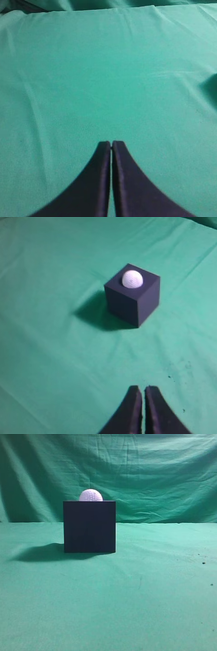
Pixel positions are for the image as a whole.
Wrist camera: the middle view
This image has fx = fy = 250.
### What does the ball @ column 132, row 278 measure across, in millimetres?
~40 mm.

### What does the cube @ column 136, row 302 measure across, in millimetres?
~118 mm.

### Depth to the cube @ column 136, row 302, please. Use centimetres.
~46.3 cm.

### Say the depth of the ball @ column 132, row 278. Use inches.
~18.8 in.

